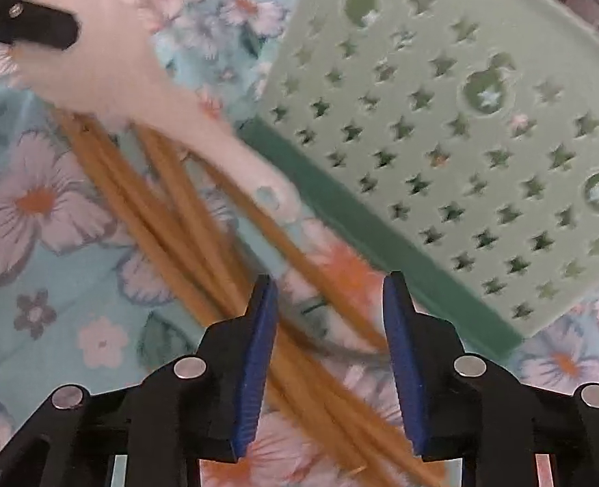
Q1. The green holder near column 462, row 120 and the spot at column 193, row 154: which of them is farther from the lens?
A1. spot at column 193, row 154

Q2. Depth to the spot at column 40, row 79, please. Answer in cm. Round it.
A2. 14

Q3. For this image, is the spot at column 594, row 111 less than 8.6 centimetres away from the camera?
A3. no

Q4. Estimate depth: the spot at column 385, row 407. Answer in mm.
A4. 142

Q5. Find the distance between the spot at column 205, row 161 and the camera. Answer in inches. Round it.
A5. 7

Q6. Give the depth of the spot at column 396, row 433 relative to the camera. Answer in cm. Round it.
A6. 13

